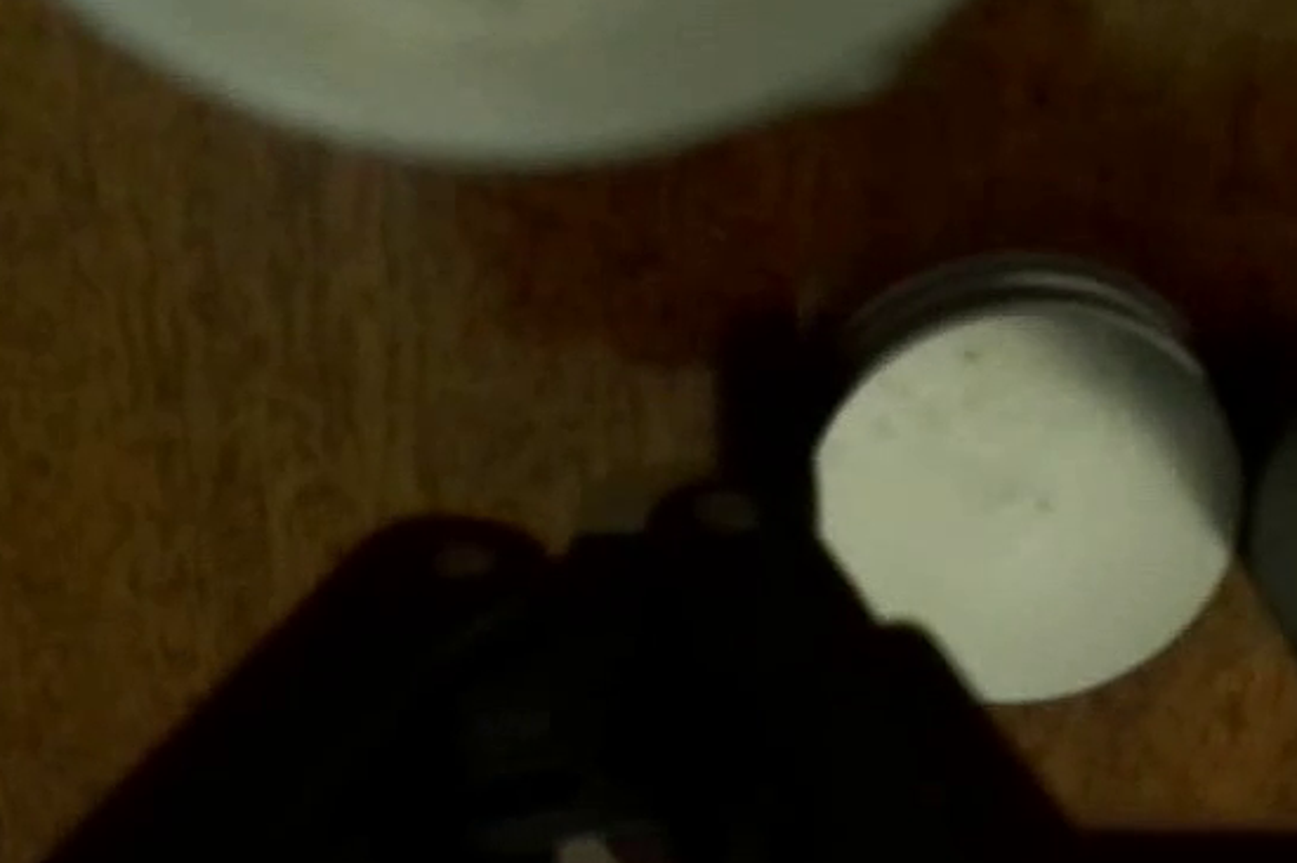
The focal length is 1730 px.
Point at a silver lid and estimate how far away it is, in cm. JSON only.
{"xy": [1024, 508], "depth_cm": 16.2}
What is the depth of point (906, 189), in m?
0.162
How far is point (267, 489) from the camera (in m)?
0.172
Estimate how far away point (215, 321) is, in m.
0.166
